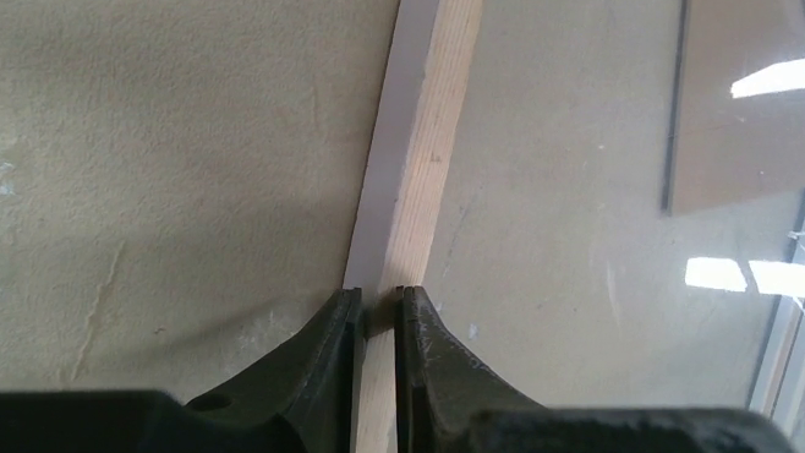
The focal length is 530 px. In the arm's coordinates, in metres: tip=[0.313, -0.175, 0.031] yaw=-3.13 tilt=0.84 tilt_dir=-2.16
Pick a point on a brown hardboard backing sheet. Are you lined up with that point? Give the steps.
Brown hardboard backing sheet: pixel (749, 140)
Where the gripper would land if lowered vertically: (352, 281)
Gap right in the picture ≈ 0.237 m
Gap up in the picture ≈ 0.039 m
Picture right, in the arm's axes = (cos(yaw), sin(yaw)) = (cos(-3.13), sin(-3.13)) = (-1.000, -0.012)
Picture up, in the arm's axes = (-sin(yaw), cos(yaw)) = (0.012, -1.000)
Move = gap right * picture right + gap up * picture up = 0.237 * (-1.000, -0.012) + 0.039 * (0.012, -1.000) = (-0.237, -0.042) m
Target = tip + move = (0.313, -0.175) + (-0.237, -0.042) = (0.076, -0.217) m
Distance to move = sqrt((-0.237)^2 + (-0.042)^2) = 0.241 m
Lined up (within 0.02 m)? 0.241 >= 0.02, so no
